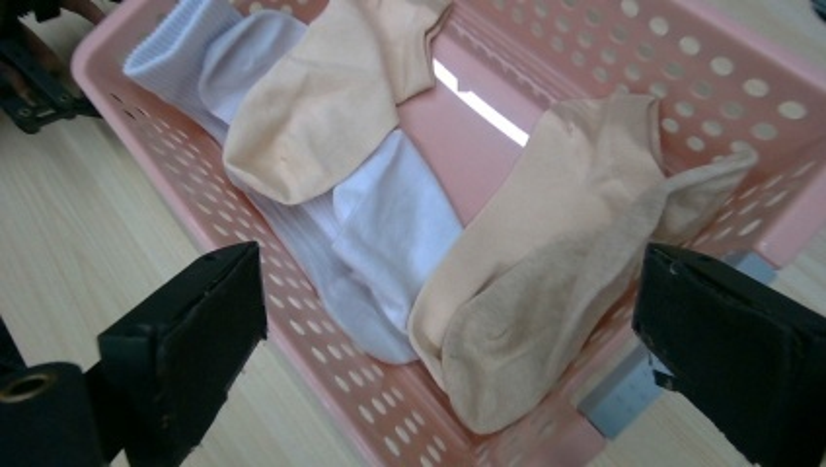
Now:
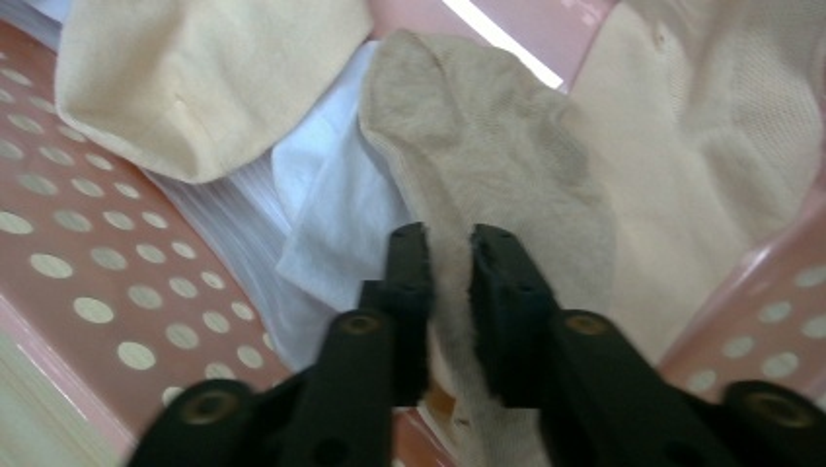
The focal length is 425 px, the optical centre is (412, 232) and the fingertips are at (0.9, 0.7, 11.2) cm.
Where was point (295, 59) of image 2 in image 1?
[351, 139]
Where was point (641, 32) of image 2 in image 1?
[560, 126]
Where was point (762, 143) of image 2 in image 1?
[631, 188]
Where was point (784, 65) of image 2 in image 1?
[635, 142]
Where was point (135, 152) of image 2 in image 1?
[259, 184]
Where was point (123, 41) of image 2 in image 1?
[260, 128]
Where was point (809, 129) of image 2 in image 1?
[654, 179]
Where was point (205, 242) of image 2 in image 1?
[283, 244]
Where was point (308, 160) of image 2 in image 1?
[354, 194]
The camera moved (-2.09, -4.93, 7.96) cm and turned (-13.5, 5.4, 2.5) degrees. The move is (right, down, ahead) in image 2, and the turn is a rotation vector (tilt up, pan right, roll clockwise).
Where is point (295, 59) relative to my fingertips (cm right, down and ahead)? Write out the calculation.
Match in image 1: (351, 139)
Lens distortion: small
Corrected for the turn = (351, 139) rotated by (13.5, -5.4, -2.5) degrees = (295, 27)
Shift in y = 27 − 59 = -32 px
Pixels from centre = 27 − 232 = -205 px
Depth = (focal length × move down − pixels from centre × move ahead) / shift = (425 × (-4.93) − (-205) × 7.96) / (-32) = (-2095.25 − (-1631.8)) / (-32) = -463.45 / (-32) = 14.5 cm
Right of the camera = (x − centre x) × depth / focal length = (295 − 412) × 14.5 / 425 = -4.0 cm
Down from the camera = (y − centre y) × depth / focal length = (59 − 232) × 14.5 / 425 = -5.9 cm
From the fingertips = (right, down, depth) − fingertips = (-4.0, -5.9, 14.5) − (0.9, 0.7, 11.2) = (-4.9, -6.6, 3.3) cm
Would closing now pinch that exact spot? no
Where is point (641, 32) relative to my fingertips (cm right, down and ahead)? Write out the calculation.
Match in image 1: (560, 126)
Lens distortion: small
Corrected for the turn = (560, 126) rotated by (13.5, -5.4, -2.5) degrees = (521, 9)
Shift in x = 521 − 641 = -120 px
Pixels from centre = 521 − 412 = 109 px
Depth = (focal length × move right − pixels from centre × move ahead) / shift = (425 × (-2.09) − 109 × 7.96) / (-120) = (-888.25 − 867.64) / (-120) = -1755.89 / (-120) = 14.6 cm
Right of the camera = (x − centre x) × depth / focal length = (641 − 412) × 14.6 / 425 = 7.9 cm
Down from the camera = (y − centre y) × depth / focal length = (32 − 232) × 14.6 / 425 = -6.9 cm
From the fingertips = (right, down, depth) − fingertips = (7.9, -6.9, 14.6) − (0.9, 0.7, 11.2) = (7.0, -7.6, 3.4) cm
Would closing now pinch that exact spot? no
